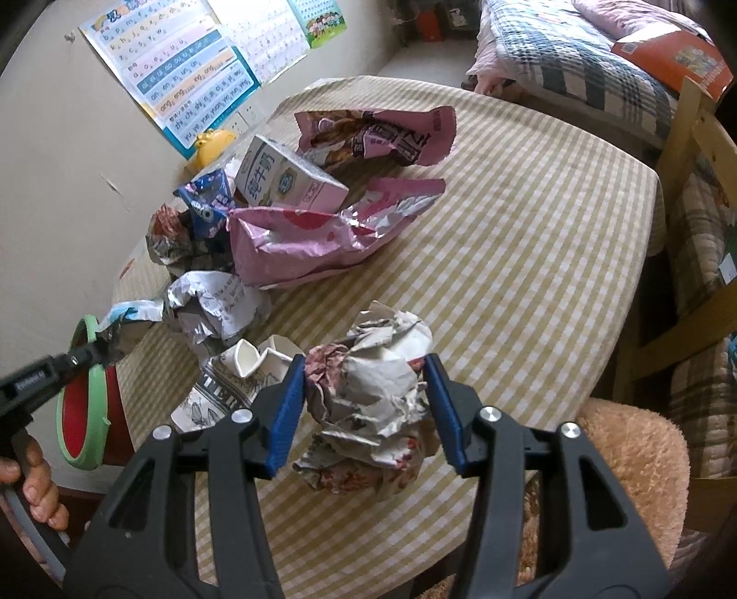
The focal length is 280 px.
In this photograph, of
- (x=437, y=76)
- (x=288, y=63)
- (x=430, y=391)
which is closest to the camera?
(x=430, y=391)

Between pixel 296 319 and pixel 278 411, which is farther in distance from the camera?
pixel 296 319

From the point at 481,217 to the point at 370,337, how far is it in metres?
0.121

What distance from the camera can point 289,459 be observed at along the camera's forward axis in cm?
14.3

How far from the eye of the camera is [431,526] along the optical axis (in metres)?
0.103

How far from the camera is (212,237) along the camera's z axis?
202 mm

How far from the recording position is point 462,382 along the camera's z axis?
0.446ft

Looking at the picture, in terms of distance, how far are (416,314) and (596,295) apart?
113 mm

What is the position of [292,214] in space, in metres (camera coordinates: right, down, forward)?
(-0.045, -0.045, 0.162)

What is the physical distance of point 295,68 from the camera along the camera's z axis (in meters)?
0.836

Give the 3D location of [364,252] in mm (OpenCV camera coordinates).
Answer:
(-2, -21, 164)

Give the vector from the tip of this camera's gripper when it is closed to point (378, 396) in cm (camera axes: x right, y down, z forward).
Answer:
(0.3, 0.2, -3.2)

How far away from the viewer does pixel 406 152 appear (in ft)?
0.643

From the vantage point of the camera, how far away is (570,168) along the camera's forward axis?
171 mm

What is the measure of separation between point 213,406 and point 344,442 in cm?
9.7

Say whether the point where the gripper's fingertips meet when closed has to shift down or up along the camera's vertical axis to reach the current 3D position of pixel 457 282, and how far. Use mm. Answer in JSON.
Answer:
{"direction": "up", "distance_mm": 40}

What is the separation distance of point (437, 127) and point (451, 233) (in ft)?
0.294

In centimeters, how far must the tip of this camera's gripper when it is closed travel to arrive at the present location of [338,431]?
4.0

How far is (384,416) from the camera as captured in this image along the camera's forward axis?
0.311ft

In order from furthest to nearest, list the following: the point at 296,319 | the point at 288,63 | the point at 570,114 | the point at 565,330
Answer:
1. the point at 288,63
2. the point at 570,114
3. the point at 296,319
4. the point at 565,330

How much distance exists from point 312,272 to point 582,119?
0.343 meters

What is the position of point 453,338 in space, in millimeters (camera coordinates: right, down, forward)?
(47, 27, 149)

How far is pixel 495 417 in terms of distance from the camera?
72mm

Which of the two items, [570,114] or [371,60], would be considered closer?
[570,114]

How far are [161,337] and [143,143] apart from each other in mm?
589

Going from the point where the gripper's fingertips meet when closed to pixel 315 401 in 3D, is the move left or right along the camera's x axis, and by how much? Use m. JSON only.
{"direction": "left", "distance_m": 0.021}

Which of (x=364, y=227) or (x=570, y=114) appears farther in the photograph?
(x=570, y=114)
